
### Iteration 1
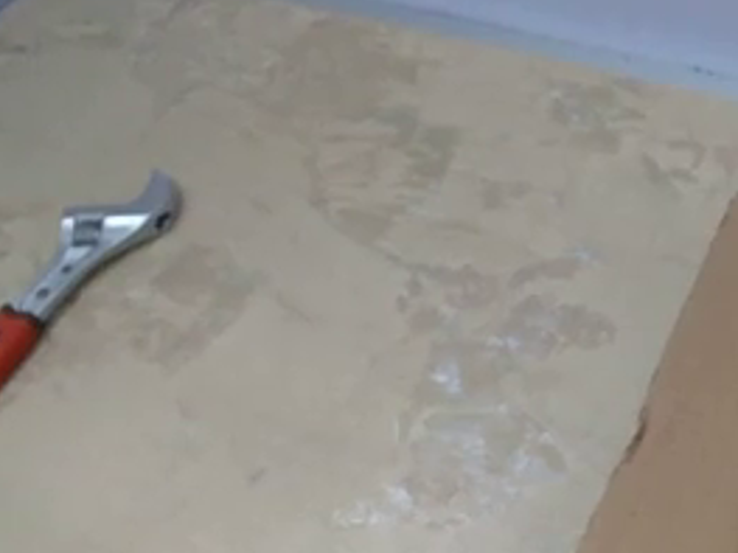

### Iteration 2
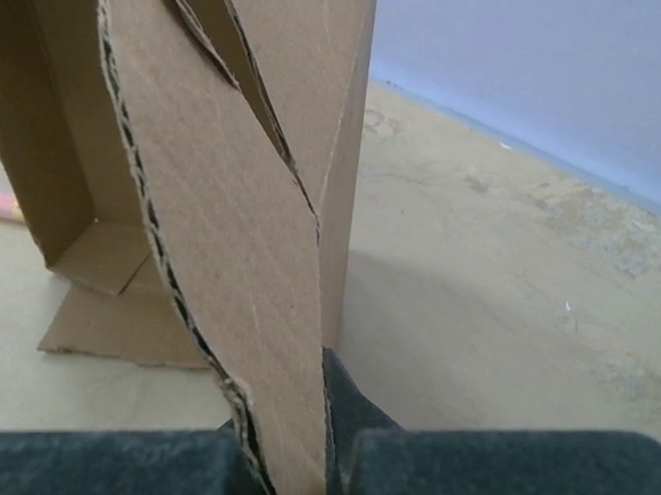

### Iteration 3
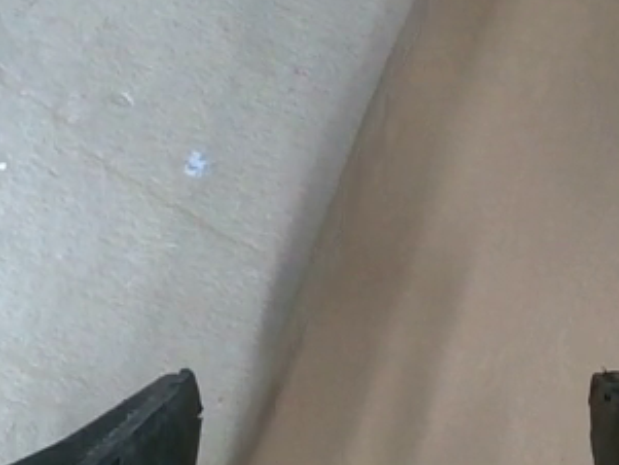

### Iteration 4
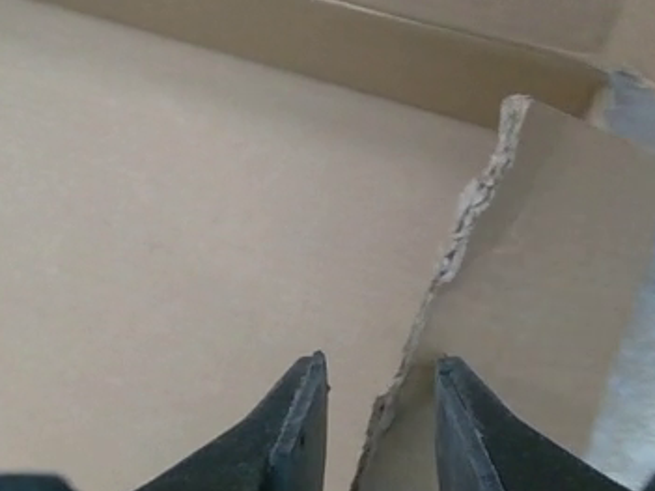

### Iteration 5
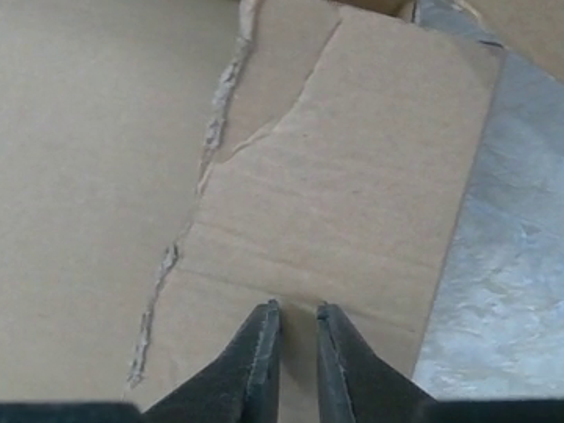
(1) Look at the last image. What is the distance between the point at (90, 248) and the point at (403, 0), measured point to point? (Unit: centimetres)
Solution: ~12.5 cm
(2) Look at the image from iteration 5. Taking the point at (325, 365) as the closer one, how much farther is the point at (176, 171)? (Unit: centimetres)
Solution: Roughly 9.7 cm.
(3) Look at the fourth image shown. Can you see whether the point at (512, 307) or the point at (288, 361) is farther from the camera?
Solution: The point at (288, 361) is farther.
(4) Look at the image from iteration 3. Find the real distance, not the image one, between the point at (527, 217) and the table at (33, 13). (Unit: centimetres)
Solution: About 11.0 cm, straight-line.
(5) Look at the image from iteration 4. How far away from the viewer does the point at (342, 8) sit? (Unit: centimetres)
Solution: Its depth is about 17.8 cm.
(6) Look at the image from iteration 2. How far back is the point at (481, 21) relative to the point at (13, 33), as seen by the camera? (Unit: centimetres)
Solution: Roughly 23.0 cm.
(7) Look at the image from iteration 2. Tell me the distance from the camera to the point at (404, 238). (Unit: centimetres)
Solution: Roughly 45.8 cm from the viewpoint.
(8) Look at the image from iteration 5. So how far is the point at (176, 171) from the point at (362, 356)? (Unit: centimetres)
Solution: That's roughly 11.8 cm.
